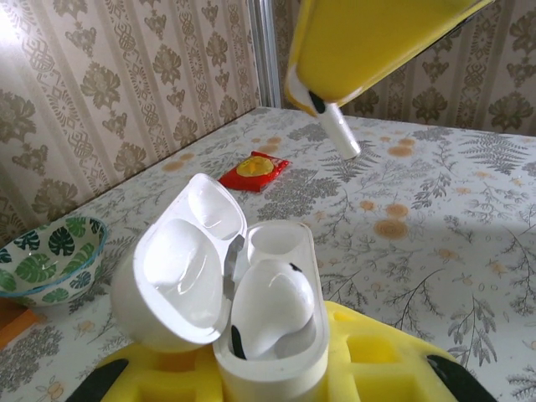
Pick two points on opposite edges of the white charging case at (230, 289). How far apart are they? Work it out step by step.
Physical size ≈ 3.7 cm
Edges: (142, 236), (327, 348)
Apparent size = √((327 - 142)² + (348 - 236)²) = 216 px
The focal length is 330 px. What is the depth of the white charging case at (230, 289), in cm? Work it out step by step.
Distance = focal length × physical size / apparent size = 330 × 3.7 / 216 = 5.7 cm
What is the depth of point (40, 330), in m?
0.328
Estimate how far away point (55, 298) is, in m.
0.324
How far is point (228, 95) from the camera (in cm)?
77.4
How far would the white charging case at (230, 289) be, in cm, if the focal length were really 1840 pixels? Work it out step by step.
Distance = focal length × physical size / apparent size = 1840 × 3.7 / 216 = 31.5 cm
